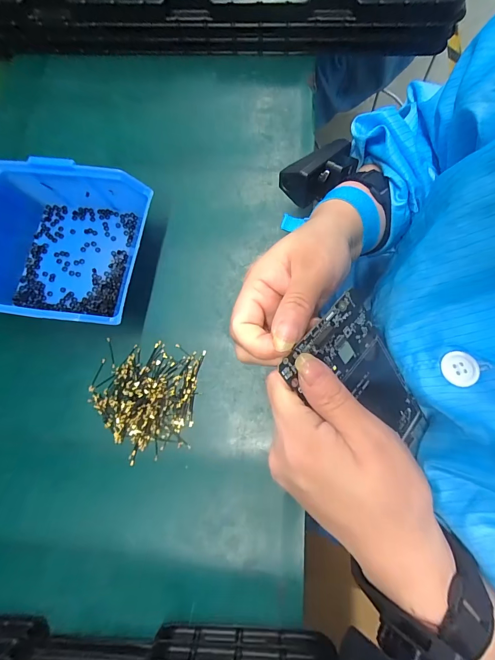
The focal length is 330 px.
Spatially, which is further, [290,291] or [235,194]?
[235,194]

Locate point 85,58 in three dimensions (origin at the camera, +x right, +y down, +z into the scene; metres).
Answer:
(-0.188, -0.317, 0.346)

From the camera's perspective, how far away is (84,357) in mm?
311

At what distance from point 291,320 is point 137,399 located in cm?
17.7

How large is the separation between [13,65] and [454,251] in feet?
1.660

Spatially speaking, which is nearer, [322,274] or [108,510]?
[322,274]

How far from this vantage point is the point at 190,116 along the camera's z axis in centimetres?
33.1

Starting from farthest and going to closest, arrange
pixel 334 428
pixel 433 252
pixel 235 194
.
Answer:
pixel 235 194
pixel 433 252
pixel 334 428

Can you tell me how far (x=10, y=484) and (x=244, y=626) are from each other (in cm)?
21.0

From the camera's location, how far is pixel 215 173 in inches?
12.79

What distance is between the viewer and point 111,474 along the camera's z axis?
0.969 feet

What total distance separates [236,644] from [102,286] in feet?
0.944

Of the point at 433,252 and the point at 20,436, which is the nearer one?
the point at 433,252

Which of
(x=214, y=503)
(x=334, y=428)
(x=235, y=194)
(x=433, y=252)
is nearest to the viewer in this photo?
(x=334, y=428)

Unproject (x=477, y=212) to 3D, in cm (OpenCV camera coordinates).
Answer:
(12.6, -6.5, 16.2)

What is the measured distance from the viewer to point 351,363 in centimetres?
19.5

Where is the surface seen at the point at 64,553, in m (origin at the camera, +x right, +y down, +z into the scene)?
(-0.138, 0.164, 0.295)

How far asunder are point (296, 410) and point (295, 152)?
0.266 m

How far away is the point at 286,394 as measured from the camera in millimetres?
175

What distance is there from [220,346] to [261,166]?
189 mm

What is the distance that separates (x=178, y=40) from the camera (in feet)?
1.060

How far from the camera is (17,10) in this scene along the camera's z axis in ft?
1.011

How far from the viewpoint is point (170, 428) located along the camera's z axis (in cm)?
29.2
